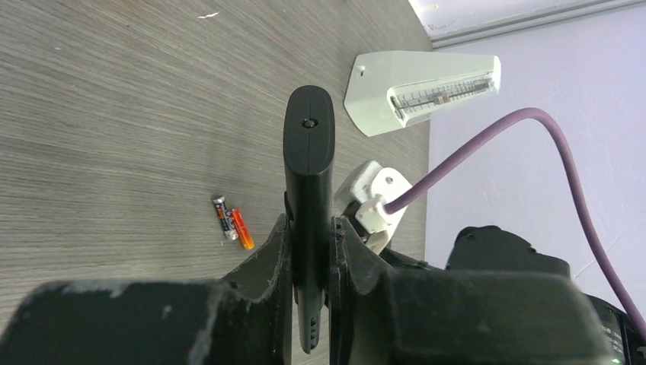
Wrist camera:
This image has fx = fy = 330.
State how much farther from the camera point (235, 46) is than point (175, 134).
Just about 2.0 in.
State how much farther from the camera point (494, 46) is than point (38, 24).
Just about 25.4 in.
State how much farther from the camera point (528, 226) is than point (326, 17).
Just about 11.4 in.
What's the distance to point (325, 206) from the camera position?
Roughly 3.8 in.
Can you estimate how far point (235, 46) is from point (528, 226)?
Somewhere around 28.6 in.
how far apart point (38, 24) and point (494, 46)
Approximately 36.2 in.
